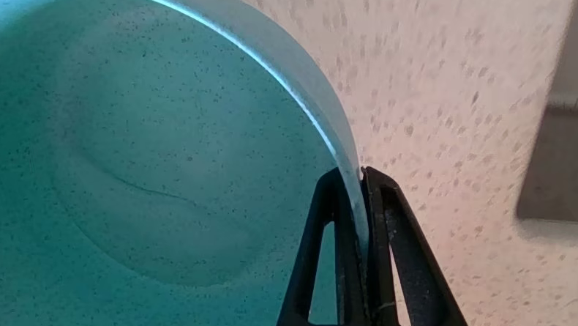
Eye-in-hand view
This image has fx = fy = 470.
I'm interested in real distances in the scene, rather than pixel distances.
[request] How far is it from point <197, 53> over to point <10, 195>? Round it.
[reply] About 7 cm.
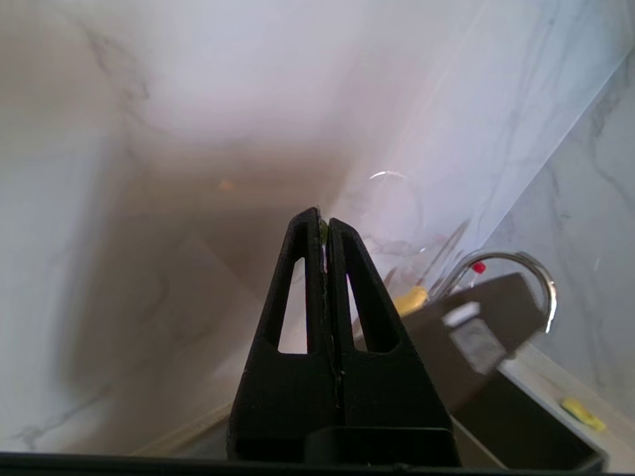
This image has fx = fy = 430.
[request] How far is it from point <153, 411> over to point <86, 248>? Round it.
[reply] About 27 cm.
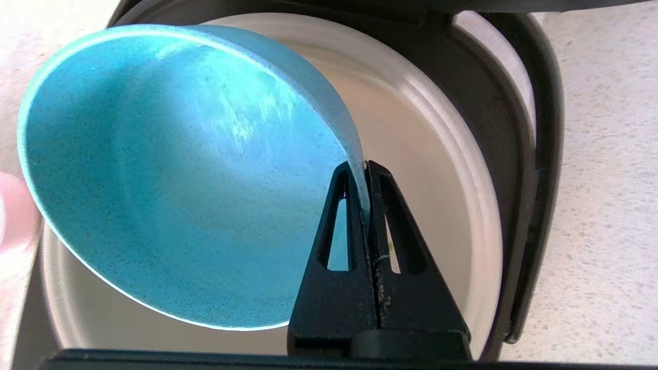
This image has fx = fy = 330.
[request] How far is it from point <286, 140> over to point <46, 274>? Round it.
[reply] About 16 cm.
